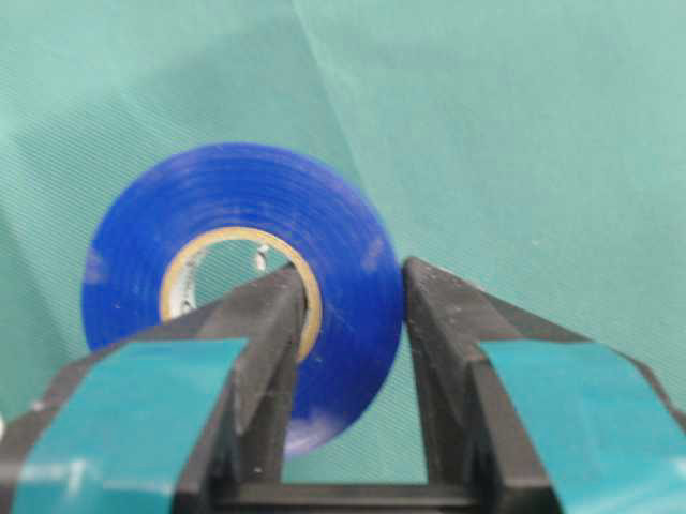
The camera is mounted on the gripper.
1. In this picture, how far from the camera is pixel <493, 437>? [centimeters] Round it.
Estimated at 8 centimeters.
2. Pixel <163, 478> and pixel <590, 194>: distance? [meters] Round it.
I'd say 0.19 meters.
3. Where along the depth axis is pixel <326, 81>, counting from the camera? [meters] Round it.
Roughly 0.23 meters from the viewpoint.
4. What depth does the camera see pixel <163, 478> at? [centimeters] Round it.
It's about 7 centimeters away.
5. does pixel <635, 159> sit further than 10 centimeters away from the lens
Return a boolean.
True
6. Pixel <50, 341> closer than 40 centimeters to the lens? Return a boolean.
True
